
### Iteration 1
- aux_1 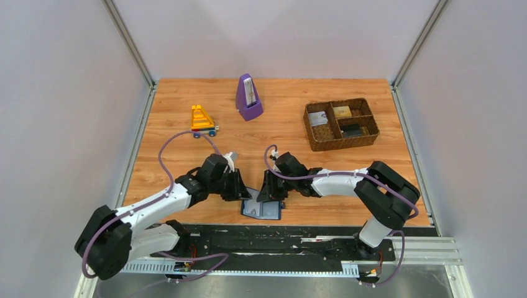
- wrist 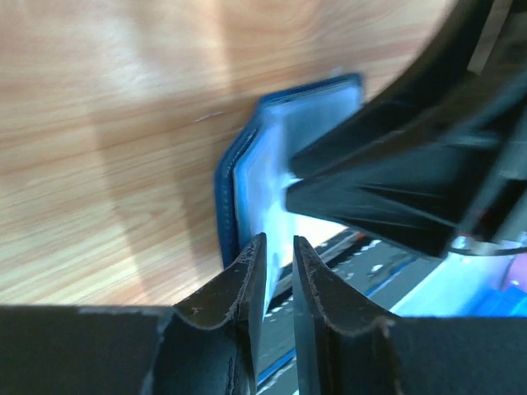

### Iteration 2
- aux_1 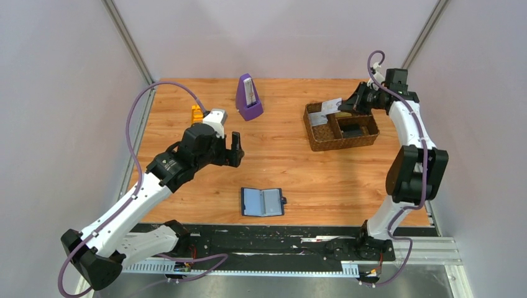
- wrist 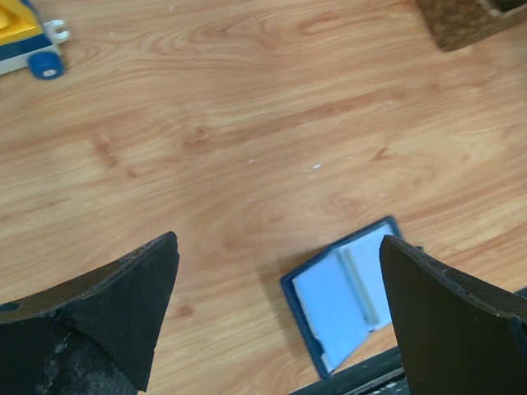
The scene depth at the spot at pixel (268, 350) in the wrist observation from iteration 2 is 14 inches.
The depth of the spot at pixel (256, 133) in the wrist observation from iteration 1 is 7 inches.
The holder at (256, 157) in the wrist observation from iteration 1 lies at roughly 7 inches from the camera.
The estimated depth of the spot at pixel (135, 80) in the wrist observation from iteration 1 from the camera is 6 inches.
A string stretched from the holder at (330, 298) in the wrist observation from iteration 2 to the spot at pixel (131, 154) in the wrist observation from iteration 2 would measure 9 inches.
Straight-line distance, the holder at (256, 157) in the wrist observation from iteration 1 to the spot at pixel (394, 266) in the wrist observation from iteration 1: 10 inches.
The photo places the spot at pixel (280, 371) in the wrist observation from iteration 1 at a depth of 11 inches.
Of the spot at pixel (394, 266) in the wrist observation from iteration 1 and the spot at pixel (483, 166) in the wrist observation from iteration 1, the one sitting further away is the spot at pixel (394, 266) in the wrist observation from iteration 1.
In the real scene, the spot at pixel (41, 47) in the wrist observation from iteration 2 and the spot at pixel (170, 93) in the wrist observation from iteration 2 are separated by 4 inches, point to point.
